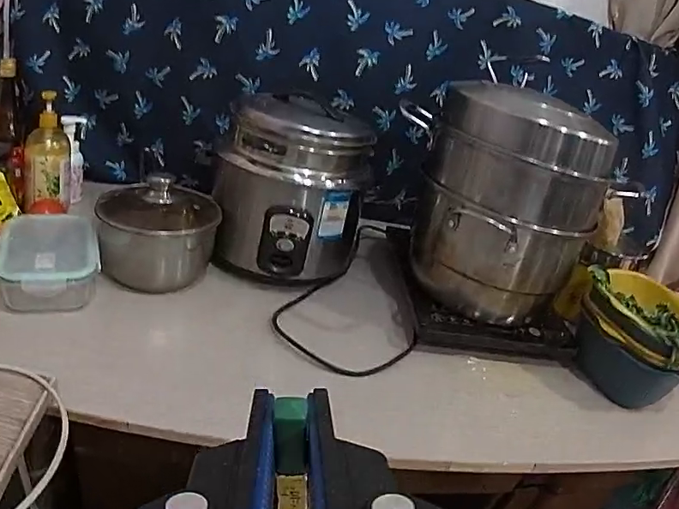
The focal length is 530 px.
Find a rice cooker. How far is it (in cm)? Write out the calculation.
Pixel: (291, 180)
Endpoints: (217, 170), (360, 206)
Apparent span = sqrt((360 - 217)^2 + (206 - 170)^2) = 147 px
Real span ≈ 22.3 cm
Depth = focal length * real span / apparent span = 530 * 22.3 / 147 = 80.4 cm
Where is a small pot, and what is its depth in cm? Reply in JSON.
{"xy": [158, 230], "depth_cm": 70.3}
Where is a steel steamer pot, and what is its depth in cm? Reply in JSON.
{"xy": [514, 172], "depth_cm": 63.3}
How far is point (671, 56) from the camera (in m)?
0.855
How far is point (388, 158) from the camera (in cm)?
102.4
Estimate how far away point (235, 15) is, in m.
0.887
